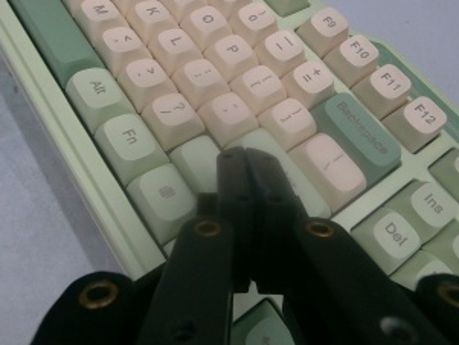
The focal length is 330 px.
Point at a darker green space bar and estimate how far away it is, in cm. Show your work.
Position in the image: (60, 40)
Edge pixels: (32, 38), (69, 14)
Span in the image = √((69 − 32)² + (38 − 14)²) = 44 px
True span ≈ 1.7 cm
Distance from the camera = focal length × true span ÷ span in the image = 330 × 1.7 ÷ 44 = 12.8 cm
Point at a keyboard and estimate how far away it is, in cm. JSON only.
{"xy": [171, 72], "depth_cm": 13.0}
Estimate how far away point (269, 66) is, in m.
0.14
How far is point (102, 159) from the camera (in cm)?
11.4
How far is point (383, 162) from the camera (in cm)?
11.9
